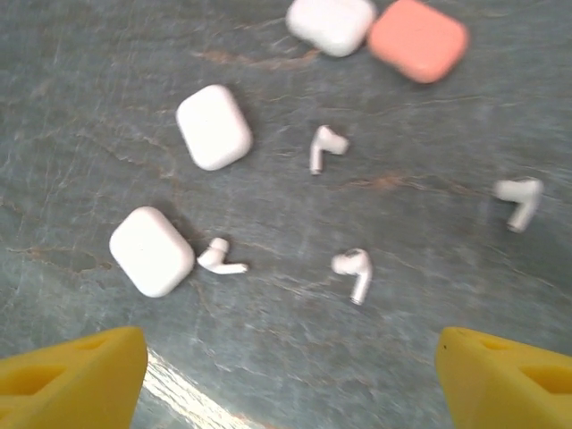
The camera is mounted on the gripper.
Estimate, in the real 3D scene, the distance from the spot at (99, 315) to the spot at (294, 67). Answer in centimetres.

23.0 cm

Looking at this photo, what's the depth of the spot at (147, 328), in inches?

9.4 in

